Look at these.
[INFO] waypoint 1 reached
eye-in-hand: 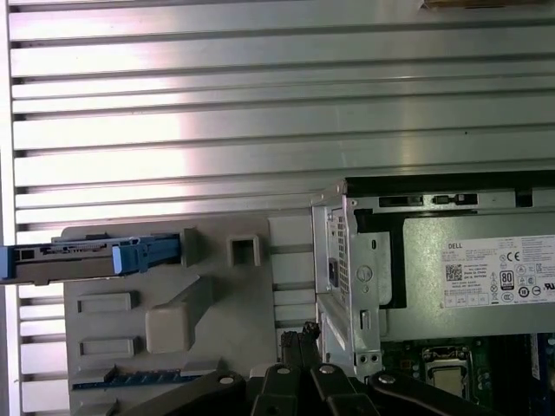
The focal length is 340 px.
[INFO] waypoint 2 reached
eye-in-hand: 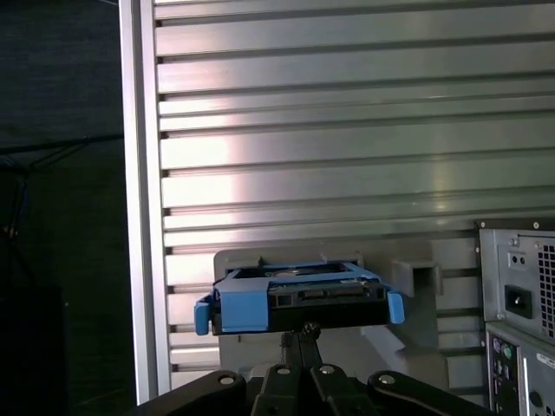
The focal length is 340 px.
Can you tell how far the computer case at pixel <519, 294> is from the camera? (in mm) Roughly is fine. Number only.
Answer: 302
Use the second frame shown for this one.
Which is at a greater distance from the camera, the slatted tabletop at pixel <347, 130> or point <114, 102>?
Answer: point <114, 102>
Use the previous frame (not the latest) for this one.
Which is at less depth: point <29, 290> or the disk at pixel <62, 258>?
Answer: disk at pixel <62, 258>
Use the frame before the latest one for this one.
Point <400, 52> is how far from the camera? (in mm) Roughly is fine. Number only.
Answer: 378
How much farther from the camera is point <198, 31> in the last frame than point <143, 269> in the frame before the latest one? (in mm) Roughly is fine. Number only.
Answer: 118
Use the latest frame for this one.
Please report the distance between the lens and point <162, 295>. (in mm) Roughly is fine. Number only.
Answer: 348
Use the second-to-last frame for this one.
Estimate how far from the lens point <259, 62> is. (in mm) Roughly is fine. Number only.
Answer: 373
